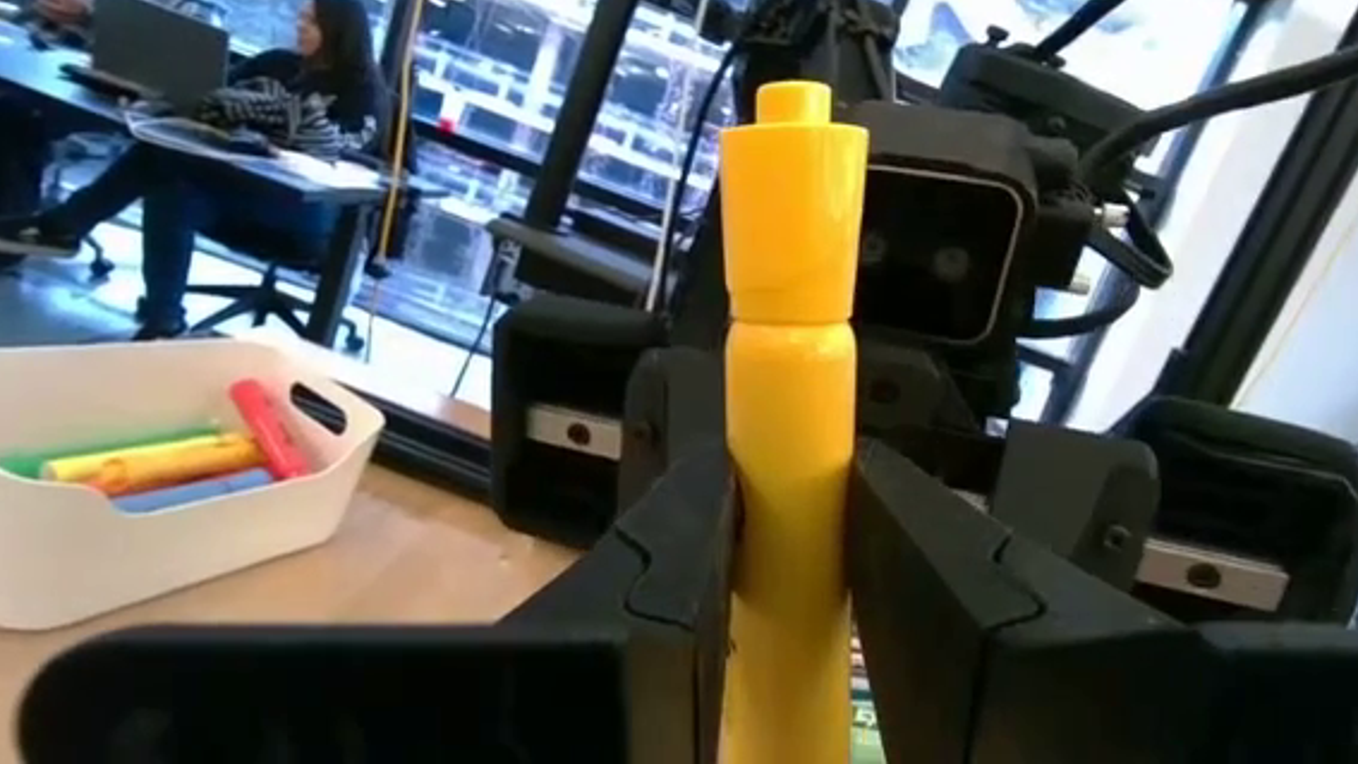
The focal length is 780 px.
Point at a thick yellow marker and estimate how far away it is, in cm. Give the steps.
Location: (791, 156)
Opposite edges: (729, 422), (853, 422)
Apparent size = 853 − 729 = 124 px
Actual size ≈ 1.5 cm
Distance = focal length × actual size / apparent size = 780 × 1.5 / 124 = 9.4 cm
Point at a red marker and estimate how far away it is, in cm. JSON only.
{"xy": [255, 403], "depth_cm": 50.9}
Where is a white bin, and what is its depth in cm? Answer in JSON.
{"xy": [56, 559], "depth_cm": 33.7}
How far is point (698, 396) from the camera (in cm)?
16.4
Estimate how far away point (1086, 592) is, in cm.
6.3
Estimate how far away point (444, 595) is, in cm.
47.6
